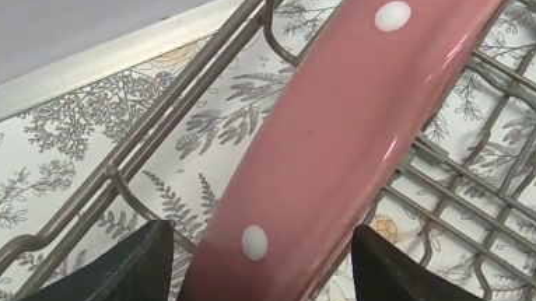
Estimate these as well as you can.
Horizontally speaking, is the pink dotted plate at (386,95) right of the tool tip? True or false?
True.
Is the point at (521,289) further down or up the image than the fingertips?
Down.
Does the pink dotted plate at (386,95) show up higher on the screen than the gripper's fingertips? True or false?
True.
